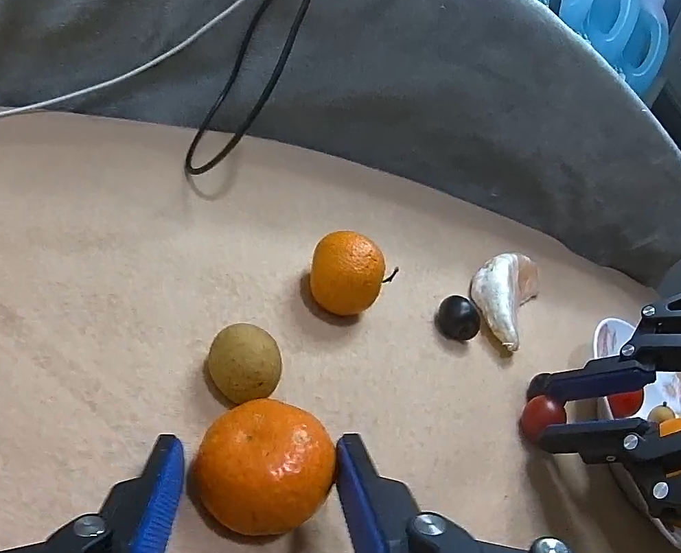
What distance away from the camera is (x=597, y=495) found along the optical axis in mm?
184

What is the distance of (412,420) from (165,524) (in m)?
0.11

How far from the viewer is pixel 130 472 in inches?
3.99

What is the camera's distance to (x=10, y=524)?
0.07m

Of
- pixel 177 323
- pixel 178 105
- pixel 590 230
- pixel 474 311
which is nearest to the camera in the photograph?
pixel 177 323

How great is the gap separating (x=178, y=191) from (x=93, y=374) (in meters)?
0.12

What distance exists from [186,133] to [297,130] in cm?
7.7

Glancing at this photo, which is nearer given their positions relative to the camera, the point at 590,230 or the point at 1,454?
the point at 1,454

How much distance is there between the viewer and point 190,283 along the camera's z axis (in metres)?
0.16

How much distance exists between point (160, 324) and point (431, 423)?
11.6 centimetres

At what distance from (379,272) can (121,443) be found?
0.397ft

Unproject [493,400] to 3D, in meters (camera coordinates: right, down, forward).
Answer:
(0.078, 0.058, 0.196)

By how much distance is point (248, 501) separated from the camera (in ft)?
0.31

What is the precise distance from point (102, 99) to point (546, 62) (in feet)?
1.05

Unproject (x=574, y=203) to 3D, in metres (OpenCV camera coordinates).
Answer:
(0.245, -0.082, 0.387)

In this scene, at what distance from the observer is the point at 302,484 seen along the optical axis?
9.9 centimetres

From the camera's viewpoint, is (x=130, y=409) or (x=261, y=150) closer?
(x=130, y=409)

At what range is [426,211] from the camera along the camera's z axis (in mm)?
306

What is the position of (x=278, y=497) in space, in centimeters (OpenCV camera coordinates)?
(-1.4, 5.5, 9.6)

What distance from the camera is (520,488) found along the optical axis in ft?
0.54

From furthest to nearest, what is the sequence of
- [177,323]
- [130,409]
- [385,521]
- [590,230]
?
[590,230], [177,323], [130,409], [385,521]

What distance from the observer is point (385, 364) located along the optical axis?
0.18 m

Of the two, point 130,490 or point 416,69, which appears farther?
point 416,69
